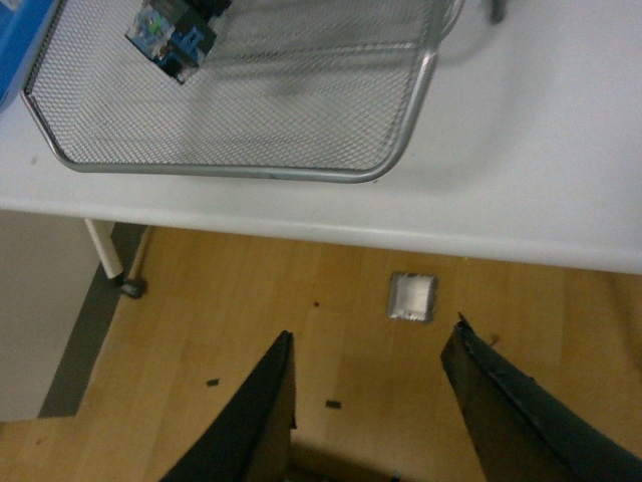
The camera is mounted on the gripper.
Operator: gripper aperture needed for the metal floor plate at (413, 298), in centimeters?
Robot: 10.5 centimeters
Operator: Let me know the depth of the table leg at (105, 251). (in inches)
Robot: 46.0 inches
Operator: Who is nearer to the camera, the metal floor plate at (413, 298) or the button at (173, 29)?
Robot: The button
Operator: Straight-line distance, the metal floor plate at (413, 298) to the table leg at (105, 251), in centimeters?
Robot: 88.8 centimeters
